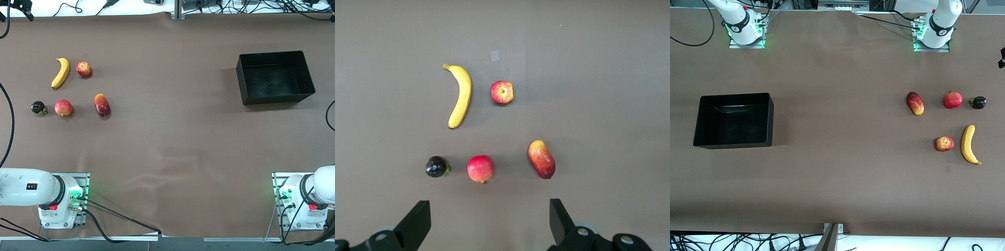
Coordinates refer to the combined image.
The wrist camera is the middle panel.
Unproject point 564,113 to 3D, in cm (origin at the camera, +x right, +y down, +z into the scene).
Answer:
(18.8, -4.5, 63.1)

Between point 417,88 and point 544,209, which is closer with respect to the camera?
point 417,88

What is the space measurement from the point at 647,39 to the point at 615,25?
10.9 centimetres

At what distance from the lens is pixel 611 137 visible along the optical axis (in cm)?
64.6

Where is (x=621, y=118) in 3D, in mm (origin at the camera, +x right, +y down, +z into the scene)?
(372, -28, 639)

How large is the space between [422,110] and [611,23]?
62.8cm

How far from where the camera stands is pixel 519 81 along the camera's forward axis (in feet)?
2.014

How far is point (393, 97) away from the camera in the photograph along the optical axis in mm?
609

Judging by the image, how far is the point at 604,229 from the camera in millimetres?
688

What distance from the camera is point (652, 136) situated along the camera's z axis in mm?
650

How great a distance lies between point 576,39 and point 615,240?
0.618 metres

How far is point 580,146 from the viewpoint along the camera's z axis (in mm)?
647

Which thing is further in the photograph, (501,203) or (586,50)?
(501,203)

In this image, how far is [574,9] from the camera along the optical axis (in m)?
0.593

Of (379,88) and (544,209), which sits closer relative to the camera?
(379,88)

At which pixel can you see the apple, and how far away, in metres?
(502, 92), 0.572 metres

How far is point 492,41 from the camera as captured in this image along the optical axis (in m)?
0.597

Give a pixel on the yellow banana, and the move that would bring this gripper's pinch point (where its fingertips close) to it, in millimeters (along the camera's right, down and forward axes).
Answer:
[460, 95], offset (-114, -154, 418)

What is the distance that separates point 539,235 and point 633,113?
1.662ft
